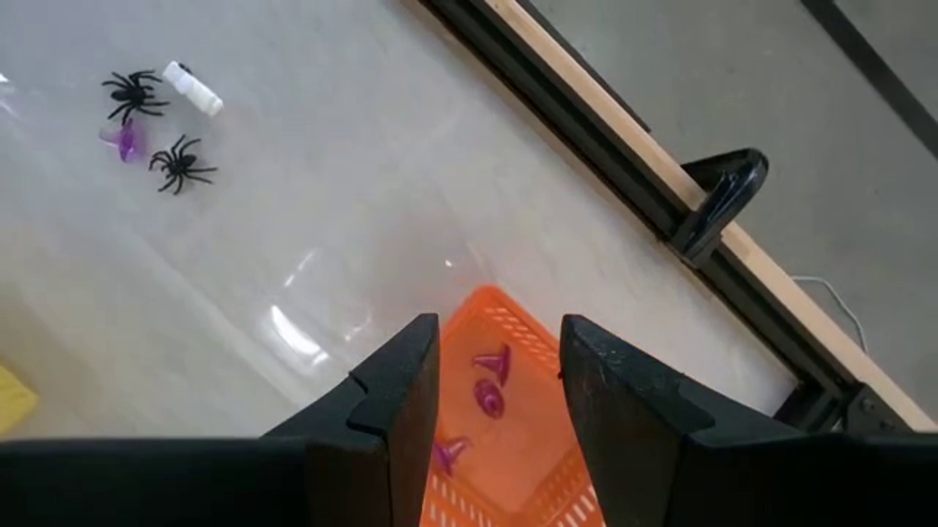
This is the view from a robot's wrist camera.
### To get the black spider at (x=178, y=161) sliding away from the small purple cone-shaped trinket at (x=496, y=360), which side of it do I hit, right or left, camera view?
right

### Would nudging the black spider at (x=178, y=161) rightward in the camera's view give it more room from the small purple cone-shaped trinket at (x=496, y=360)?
no

